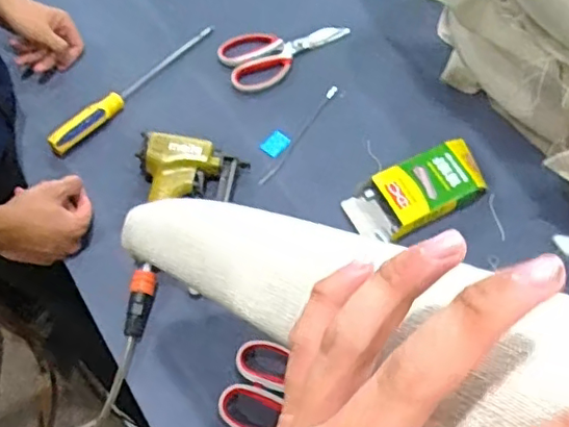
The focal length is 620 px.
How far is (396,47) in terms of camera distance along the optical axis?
35.04 inches

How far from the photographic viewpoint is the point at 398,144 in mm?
824

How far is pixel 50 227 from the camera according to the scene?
28.60 inches

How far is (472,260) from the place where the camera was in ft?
2.475

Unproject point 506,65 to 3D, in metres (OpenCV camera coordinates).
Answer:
(0.286, -0.191, 0.796)

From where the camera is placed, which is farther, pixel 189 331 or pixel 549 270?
pixel 189 331

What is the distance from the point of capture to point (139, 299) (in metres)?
0.708

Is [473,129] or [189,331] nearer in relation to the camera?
[189,331]

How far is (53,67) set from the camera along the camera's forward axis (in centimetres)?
87.4

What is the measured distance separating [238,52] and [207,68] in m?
0.051

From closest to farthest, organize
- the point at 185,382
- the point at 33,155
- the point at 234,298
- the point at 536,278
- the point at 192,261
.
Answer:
the point at 536,278 → the point at 234,298 → the point at 192,261 → the point at 185,382 → the point at 33,155

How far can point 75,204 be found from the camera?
774 millimetres

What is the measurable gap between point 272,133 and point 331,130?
0.081 m

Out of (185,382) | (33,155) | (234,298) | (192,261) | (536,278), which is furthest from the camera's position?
(33,155)

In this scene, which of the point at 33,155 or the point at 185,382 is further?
the point at 33,155

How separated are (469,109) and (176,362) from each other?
1.668 ft

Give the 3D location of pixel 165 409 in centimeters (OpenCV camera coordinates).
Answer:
(-13.7, 22.6, 71.2)

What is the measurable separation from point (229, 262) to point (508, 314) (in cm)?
22.5

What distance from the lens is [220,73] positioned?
2.871ft

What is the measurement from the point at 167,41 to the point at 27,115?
0.753 feet

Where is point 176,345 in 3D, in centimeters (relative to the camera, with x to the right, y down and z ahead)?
(-12.6, 15.3, 71.8)

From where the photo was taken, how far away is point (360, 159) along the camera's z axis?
81.4cm

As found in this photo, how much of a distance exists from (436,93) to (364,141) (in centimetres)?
12.8
